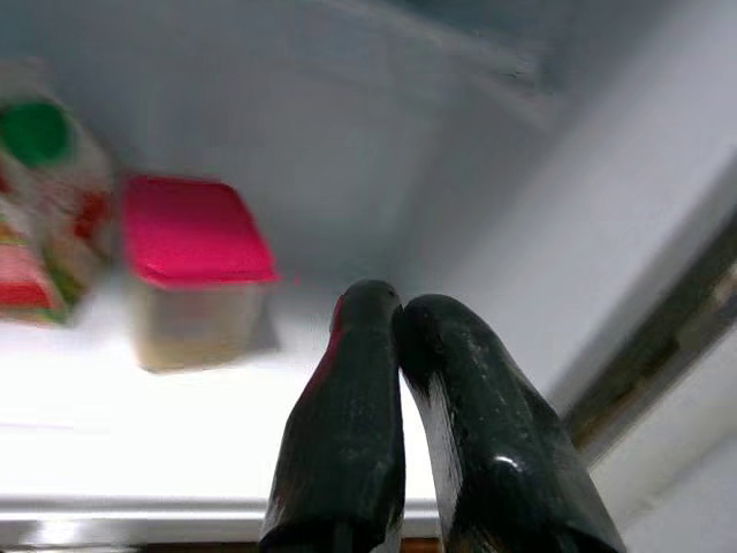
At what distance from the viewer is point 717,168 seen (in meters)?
0.167

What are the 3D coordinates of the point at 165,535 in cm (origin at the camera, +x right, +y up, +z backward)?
(-9.0, -11.6, -20.7)

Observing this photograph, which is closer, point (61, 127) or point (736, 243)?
point (736, 243)

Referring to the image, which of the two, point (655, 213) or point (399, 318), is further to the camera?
point (655, 213)

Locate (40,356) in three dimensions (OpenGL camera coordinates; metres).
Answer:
(-0.162, -0.041, -0.229)

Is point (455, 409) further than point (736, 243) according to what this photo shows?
No

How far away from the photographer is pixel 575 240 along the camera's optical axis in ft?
0.720

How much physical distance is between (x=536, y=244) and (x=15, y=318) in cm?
27.0

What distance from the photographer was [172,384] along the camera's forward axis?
0.806 ft

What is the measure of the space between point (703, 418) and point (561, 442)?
13.7 cm

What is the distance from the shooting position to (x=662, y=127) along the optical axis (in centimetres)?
18.8

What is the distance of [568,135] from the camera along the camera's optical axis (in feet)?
0.770

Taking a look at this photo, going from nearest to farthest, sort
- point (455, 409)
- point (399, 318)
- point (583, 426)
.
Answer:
point (455, 409) → point (399, 318) → point (583, 426)

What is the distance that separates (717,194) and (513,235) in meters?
0.104

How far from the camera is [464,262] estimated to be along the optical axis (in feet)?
0.979

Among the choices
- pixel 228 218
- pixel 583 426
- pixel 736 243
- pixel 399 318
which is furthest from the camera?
pixel 228 218

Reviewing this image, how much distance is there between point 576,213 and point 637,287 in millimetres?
49

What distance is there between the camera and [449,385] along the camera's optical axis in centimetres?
6.8

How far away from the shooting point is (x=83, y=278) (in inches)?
9.47

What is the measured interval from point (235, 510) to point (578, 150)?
235 mm

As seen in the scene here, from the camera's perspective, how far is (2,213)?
0.213 m

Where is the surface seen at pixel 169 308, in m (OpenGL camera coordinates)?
(-0.096, -0.017, -0.224)

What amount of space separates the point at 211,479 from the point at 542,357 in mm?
166
